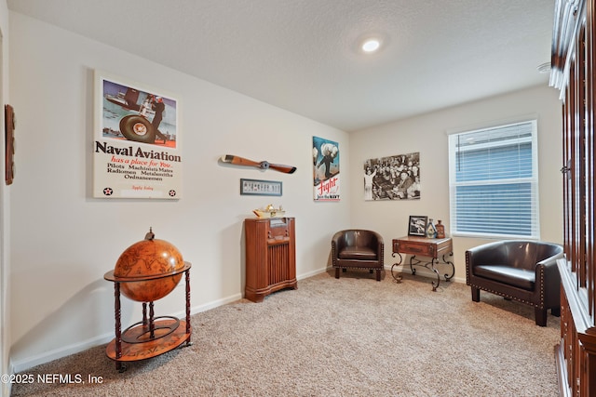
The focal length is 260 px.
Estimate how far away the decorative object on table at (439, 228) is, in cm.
405.5
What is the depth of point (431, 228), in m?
4.035
